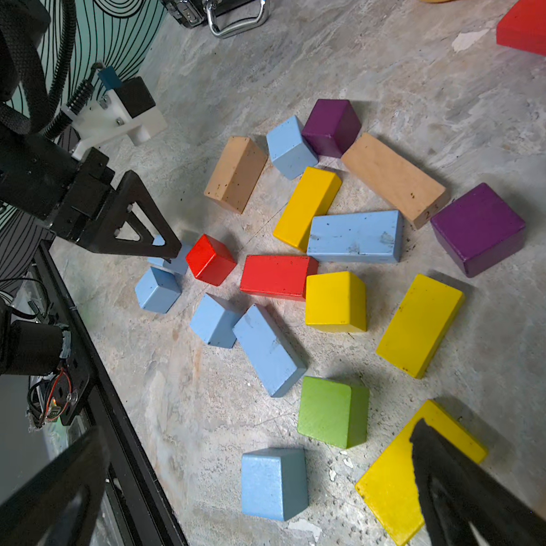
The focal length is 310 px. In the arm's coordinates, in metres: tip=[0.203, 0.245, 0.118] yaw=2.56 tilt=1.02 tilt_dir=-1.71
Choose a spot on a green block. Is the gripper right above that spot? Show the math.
Green block: at (332, 411)
Where the gripper would land: (351, 433)
Gap right in the picture ≈ -0.008 m
Gap up in the picture ≈ 0.010 m
Picture right, in the arm's axes = (cos(yaw), sin(yaw)) = (cos(2.56), sin(2.56)) = (-0.836, 0.549)
Picture up, in the arm's axes = (-sin(yaw), cos(yaw)) = (-0.549, -0.836)
Move = gap right · picture right + gap up · picture up = -0.008 · (-0.836, 0.549) + 0.010 · (-0.549, -0.836) = (0.001, -0.013) m
Goal = tip + move = (0.203, 0.245) + (0.001, -0.013) = (0.204, 0.232) m
Distance to move = √(0.001² + (-0.013)²) = 0.013 m
Lined up (within 0.02 m)? 0.013 < 0.02, so yes
